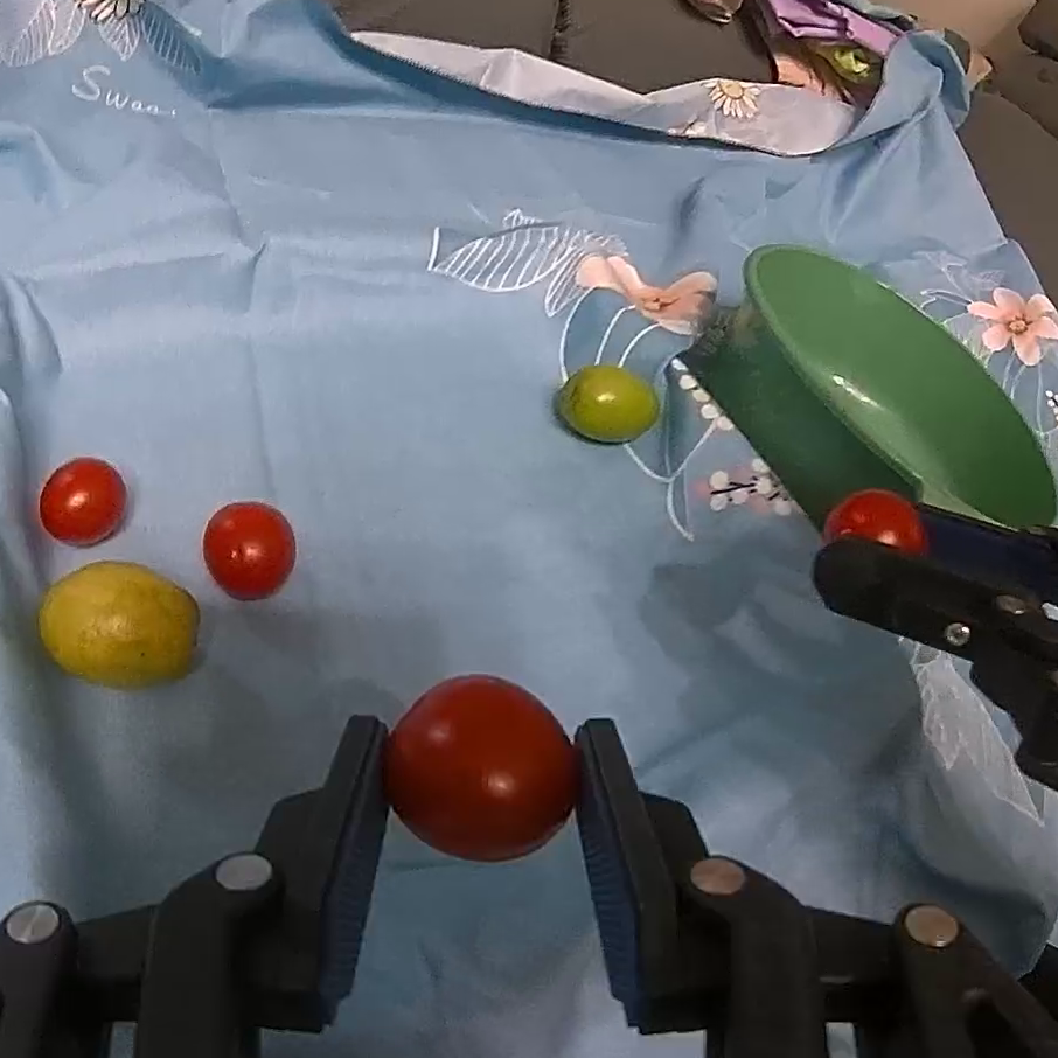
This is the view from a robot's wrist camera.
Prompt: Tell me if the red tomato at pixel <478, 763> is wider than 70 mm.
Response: No

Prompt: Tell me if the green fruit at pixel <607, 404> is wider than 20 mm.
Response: Yes

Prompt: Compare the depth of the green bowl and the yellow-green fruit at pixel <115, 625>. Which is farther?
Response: The green bowl sits farther back.

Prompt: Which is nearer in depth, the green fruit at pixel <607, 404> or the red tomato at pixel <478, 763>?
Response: The red tomato is the nearer one.

